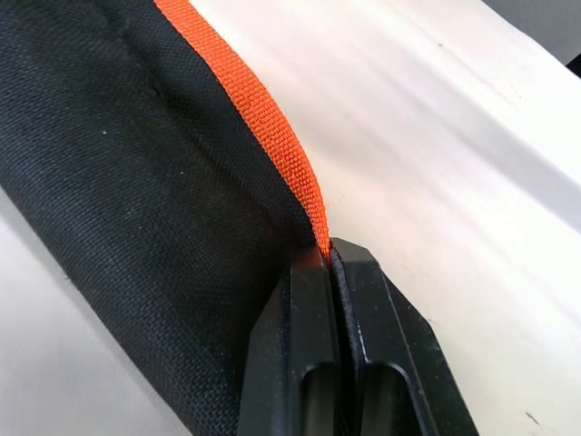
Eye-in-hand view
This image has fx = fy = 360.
closest to lens, the surface at column 578, row 264 or the surface at column 119, row 280 ... surface at column 119, row 280
closer to viewer the surface at column 201, row 421 vs the surface at column 457, row 349 ... surface at column 201, row 421
the surface at column 149, row 195–the surface at column 457, row 349 distance (centimeters) ... 10
closer to camera (the surface at column 361, row 198 vs the surface at column 383, row 278) ... surface at column 383, row 278
the surface at column 578, row 264 / the surface at column 383, row 278 distance (centimeters) ... 16
